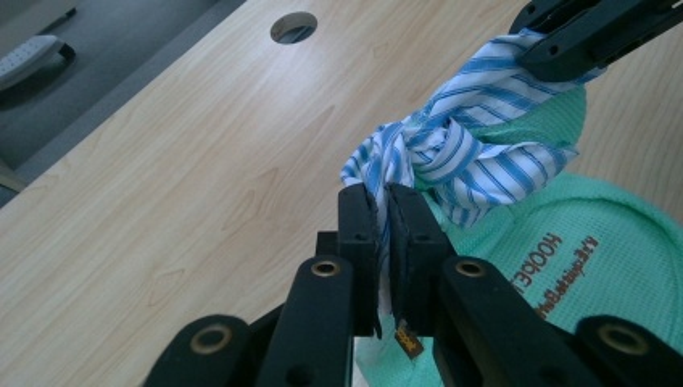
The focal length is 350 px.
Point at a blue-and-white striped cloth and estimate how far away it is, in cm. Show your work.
Location: (480, 176)
Edges: (427, 105), (503, 204)
Apparent size = √((503 - 427)² + (204 - 105)²) = 125 px
Physical size ≈ 4.3 cm
Distance = focal length · physical size / apparent size = 350 · 4.3 / 125 = 12.0 cm
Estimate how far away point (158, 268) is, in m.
0.247
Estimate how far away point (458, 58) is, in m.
0.292
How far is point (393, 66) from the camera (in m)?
0.300
